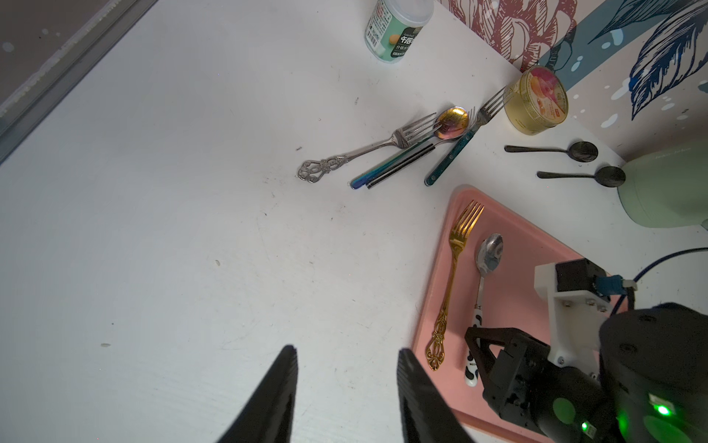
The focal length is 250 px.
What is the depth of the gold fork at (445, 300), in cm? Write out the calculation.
Actual size ≈ 21.3 cm
Edges: (428, 364), (472, 200)
Size in the image = √((472 - 428)² + (364 - 200)²) = 170 px
Depth = focal length · actual size / size in the image = 250 · 21.3 / 170 = 31.3 cm
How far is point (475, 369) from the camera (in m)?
0.296
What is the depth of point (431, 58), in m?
0.391
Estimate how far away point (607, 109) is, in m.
0.470
